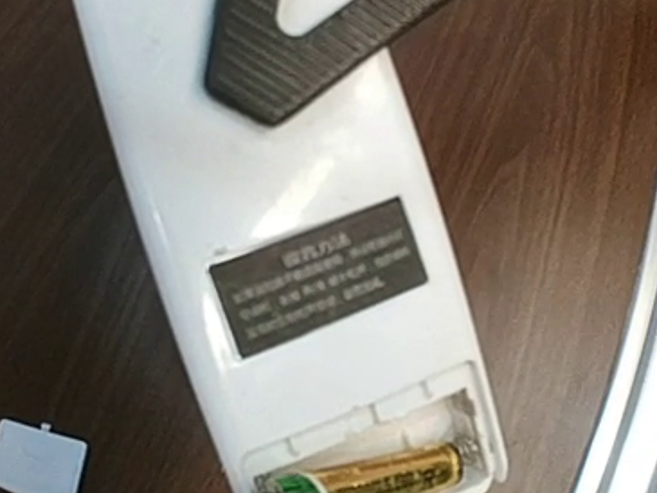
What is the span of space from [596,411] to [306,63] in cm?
25.8

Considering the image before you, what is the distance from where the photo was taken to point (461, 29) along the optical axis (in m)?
0.35

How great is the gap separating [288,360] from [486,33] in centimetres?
30.5

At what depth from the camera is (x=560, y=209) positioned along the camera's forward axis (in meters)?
0.31

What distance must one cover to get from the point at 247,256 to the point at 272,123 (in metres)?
0.02

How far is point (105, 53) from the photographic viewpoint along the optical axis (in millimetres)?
93

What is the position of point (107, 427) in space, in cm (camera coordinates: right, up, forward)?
(-10.5, -8.9, 27.1)

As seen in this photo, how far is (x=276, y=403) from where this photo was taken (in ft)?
0.34

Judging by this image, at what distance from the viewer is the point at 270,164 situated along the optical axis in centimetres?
10.1

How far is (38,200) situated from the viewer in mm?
304

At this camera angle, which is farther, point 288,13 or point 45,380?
point 45,380

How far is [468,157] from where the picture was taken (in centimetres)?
32.1

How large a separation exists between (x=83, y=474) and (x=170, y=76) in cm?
23.5

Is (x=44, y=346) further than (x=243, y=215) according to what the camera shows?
Yes

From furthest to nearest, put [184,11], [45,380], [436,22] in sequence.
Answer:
[436,22]
[45,380]
[184,11]

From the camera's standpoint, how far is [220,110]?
0.322 feet

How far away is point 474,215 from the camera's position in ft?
1.02

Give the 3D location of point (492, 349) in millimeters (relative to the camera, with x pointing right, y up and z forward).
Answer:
(81, -51, 289)

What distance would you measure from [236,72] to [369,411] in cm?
6.4

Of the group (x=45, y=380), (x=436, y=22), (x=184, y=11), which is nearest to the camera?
(x=184, y=11)

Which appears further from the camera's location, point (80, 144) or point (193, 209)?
point (80, 144)

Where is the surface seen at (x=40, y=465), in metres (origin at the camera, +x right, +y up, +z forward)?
(-0.137, -0.109, 0.259)

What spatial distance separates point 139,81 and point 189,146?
14 mm
